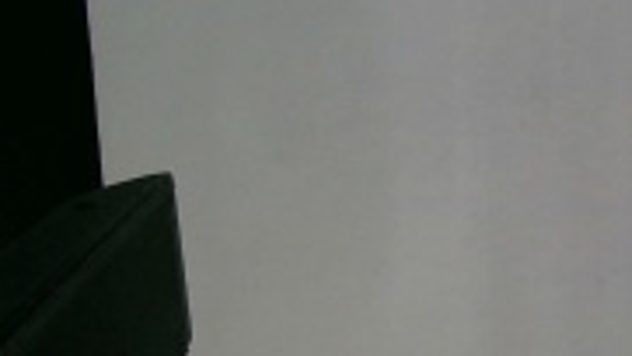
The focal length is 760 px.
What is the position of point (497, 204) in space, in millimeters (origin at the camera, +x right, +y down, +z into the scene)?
(61, 9, 248)

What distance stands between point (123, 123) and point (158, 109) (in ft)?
0.043

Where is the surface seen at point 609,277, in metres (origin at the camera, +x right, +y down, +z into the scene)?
(0.098, 0.034, 0.242)

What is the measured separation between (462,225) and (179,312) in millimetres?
165

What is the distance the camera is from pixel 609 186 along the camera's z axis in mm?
239

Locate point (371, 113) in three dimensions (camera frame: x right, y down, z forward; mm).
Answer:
(19, -22, 255)

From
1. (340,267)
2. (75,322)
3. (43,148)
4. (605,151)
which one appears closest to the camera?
(75,322)

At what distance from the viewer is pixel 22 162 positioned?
41.3cm

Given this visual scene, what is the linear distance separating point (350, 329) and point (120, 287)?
184 mm

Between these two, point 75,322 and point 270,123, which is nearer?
point 75,322

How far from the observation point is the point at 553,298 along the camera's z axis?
24.7 centimetres

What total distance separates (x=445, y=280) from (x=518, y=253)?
0.026m

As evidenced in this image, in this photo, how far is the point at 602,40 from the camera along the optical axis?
23.6 centimetres

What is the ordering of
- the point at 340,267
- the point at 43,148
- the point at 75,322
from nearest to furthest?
the point at 75,322
the point at 340,267
the point at 43,148

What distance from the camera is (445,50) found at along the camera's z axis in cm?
24.8

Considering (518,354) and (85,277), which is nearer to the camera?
(85,277)

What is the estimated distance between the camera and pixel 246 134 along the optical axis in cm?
26.5

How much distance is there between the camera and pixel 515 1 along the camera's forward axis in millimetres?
241

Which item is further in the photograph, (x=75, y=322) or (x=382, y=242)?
(x=382, y=242)

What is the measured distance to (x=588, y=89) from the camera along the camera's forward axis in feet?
0.782

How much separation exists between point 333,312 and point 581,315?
0.084 meters

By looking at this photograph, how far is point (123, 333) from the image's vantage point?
86mm

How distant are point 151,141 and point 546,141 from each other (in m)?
0.133
